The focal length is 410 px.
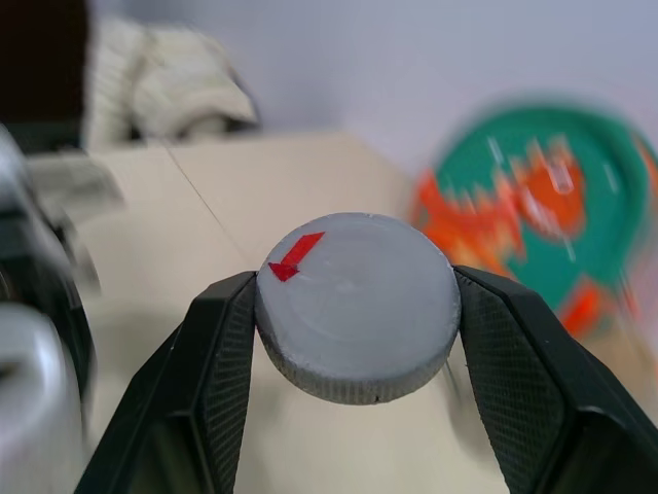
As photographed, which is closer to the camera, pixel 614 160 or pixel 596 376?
pixel 596 376

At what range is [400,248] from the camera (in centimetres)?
10.2

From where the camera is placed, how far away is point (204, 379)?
2.45 inches

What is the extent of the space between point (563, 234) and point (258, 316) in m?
0.463

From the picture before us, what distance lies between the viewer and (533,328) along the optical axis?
67 mm

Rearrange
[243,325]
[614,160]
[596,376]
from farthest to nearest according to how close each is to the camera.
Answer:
[614,160] → [243,325] → [596,376]

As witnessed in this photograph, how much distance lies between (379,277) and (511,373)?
35 millimetres

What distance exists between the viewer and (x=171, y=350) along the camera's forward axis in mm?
68

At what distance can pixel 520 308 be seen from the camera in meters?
0.072

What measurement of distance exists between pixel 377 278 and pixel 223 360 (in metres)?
0.042

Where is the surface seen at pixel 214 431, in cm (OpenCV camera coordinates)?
(-1.6, 3.0, 6.4)

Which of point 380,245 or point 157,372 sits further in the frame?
point 380,245

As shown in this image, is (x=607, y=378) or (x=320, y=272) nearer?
(x=607, y=378)

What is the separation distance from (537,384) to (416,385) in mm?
28

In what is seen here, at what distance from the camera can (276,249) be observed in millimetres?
104

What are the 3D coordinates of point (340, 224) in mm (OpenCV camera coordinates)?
(6, -5, 109)

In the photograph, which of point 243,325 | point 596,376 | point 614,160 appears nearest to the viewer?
point 596,376

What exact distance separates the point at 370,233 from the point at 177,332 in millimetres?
54

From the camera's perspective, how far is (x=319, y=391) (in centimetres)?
8.5

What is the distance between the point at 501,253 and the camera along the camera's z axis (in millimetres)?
487

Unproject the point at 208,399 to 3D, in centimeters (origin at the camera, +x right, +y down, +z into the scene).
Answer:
(-1.6, 2.4, 6.2)

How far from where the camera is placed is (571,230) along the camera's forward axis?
448 millimetres

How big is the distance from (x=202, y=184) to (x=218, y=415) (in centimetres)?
60.4
